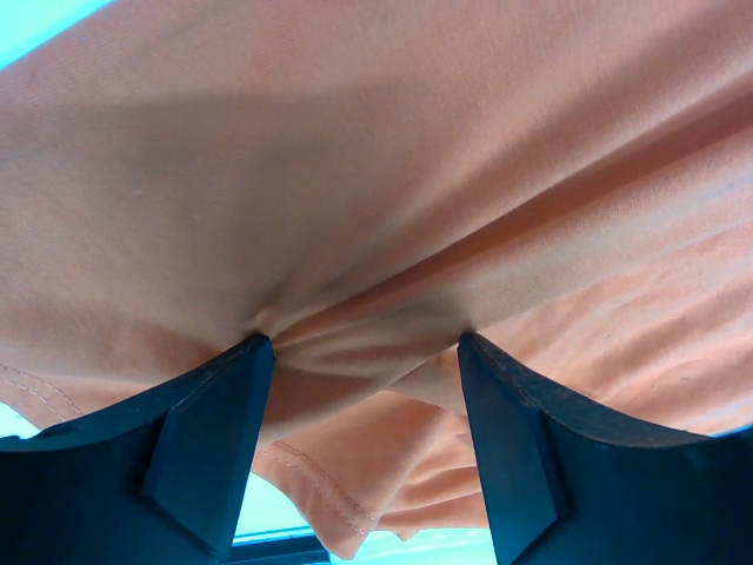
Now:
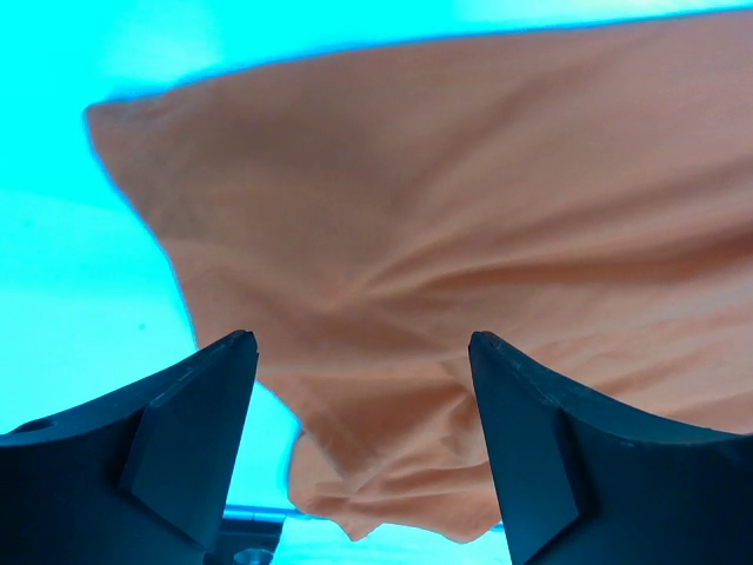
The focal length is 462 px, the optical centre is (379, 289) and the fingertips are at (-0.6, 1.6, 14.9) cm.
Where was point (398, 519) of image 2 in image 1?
[437, 523]
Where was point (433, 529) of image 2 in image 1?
[482, 523]
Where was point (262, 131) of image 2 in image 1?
out of view
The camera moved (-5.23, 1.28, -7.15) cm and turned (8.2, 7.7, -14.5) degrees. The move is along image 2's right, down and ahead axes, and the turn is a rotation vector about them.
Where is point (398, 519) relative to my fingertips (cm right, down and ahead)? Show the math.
Same point in image 1: (437, 523)
Lens distortion: small
Corrected for the turn = (437, 523) rotated by (-8.2, -7.7, 14.5) degrees = (303, 613)
Shift in x = 303 - 398 = -95 px
Pixels from centre = 303 - 379 = -76 px
Depth = (focal length * move right - pixels from centre * move ahead) / shift = (462 * (-5.23) - (-76) * (-7.15)) / (-95) = (-2416.26 - 543.4) / (-95) = -2959.66 / (-95) = 31.2 cm
Right of the camera: about 1.3 cm
Down from the camera: about 15.7 cm
Offset = (right, down, depth) - fingertips = (1.3, 15.7, 31.2) - (-0.6, 1.6, 14.9) = (1.9, 14.1, 16.3) cm
Between the fingers? no
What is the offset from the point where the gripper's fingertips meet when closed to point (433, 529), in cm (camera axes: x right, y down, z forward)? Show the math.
Same point in image 1: (482, 523)
Lens distortion: small
Corrected for the turn = (482, 523) rotated by (-8.2, -7.7, 14.5) degrees = (350, 621)
Shift in y = 621 - 529 = 92 px
Pixels from centre = 621 - 289 = 332 px
Depth = (focal length * move down - pixels from centre * move ahead) / shift = (462 * 1.28 - 332 * (-7.15)) / 92 = (591.36 - (-2373.8)) / 92 = 2965.16 / 92 = 32.2 cm
Right of the camera: about 3.8 cm
Down from the camera: about 16.9 cm
Offset = (right, down, depth) - fingertips = (3.8, 16.9, 32.2) - (-0.6, 1.6, 14.9) = (4.4, 15.3, 17.3) cm
Between the fingers? no
